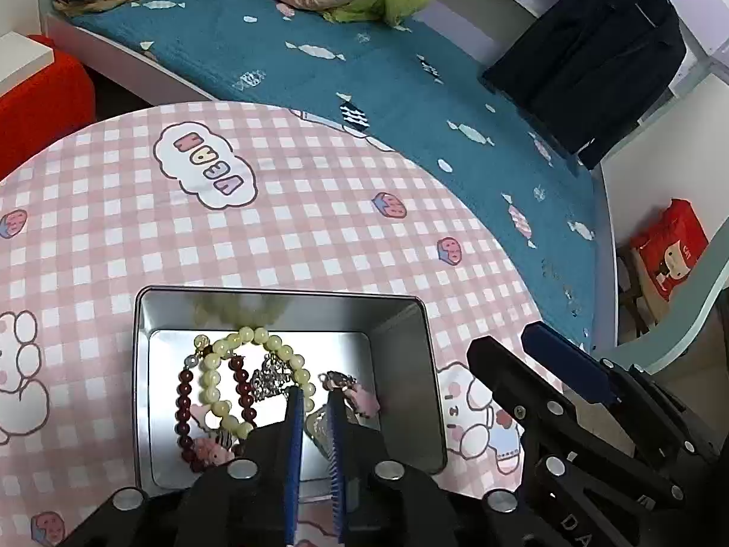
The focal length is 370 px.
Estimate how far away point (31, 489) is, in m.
0.145
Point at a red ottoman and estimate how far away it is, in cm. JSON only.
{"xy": [52, 103], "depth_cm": 70.8}
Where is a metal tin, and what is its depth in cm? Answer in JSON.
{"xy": [371, 338], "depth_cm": 24.4}
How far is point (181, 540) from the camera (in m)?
0.054
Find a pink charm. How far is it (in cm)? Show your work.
Location: (365, 403)
Edges: (352, 384), (374, 416)
Size in pixels = sqrt((374 - 352)**2 + (416 - 384)**2) = 39 px
True size ~ 2.6 cm
Distance from the camera = focal length * true size / size in pixels = 370 * 2.6 / 39 = 24.7 cm
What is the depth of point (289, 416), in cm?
10.4
